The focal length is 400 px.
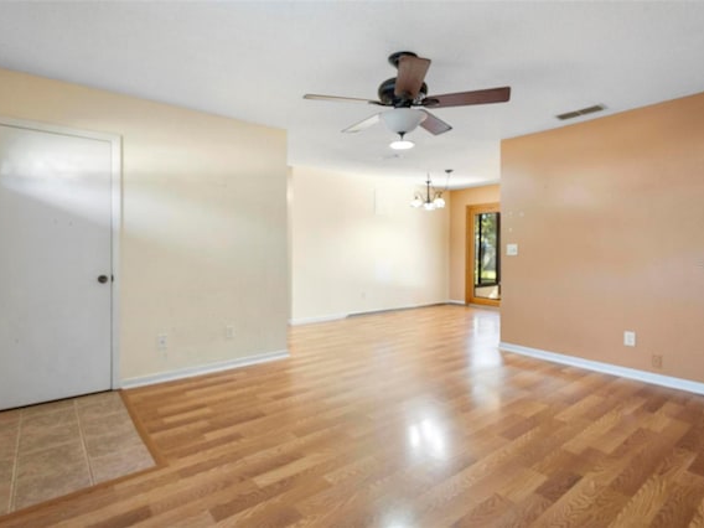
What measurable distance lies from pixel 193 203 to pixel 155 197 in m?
0.34

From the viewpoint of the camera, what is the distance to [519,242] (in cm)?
470

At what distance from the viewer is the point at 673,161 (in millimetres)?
3554

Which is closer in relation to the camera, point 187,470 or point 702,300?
point 187,470

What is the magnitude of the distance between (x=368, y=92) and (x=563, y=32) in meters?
1.44

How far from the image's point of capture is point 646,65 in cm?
289

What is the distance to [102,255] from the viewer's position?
3306mm

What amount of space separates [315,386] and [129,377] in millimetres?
1634

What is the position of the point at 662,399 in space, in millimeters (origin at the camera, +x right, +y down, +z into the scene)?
(2509, 1097, 3250)

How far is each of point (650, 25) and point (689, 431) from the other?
2590 mm

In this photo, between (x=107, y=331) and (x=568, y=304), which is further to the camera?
(x=568, y=304)

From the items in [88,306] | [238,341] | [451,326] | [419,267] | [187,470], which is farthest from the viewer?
[419,267]

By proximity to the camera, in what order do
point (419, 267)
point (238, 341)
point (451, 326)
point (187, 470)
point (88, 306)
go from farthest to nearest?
point (419, 267) > point (451, 326) > point (238, 341) > point (88, 306) > point (187, 470)

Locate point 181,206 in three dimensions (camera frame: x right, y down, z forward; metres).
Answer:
(-1.60, -0.54, 3.70)

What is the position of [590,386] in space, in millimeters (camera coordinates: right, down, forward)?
(2114, 1082, 3554)

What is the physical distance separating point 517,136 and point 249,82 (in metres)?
3.12

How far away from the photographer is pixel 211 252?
3896mm

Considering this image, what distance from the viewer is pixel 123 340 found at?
11.2ft

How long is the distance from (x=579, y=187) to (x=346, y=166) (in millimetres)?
3331

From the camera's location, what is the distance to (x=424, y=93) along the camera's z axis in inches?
108

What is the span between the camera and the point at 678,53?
2725mm

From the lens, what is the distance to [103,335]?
131 inches
